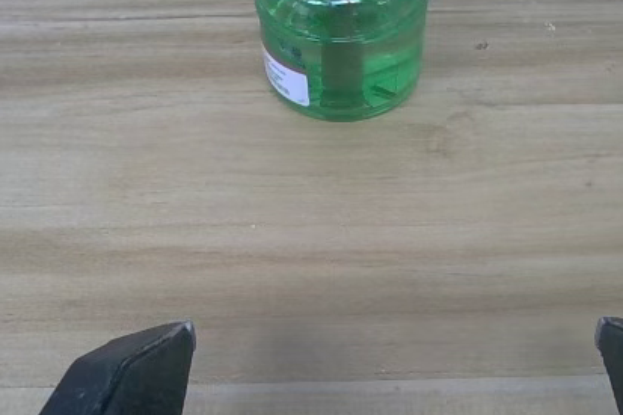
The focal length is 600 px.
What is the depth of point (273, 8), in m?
0.141
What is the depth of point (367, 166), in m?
0.152
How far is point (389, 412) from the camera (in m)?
0.122
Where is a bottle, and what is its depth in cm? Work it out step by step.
Pixel: (343, 21)
Endpoints: (260, 25), (424, 25)
Size in the image = 424 - 260 = 164 px
Actual size ≈ 4.0 cm
Distance from the camera = focal length · actual size / size in the image = 600 · 4.0 / 164 = 14.6 cm
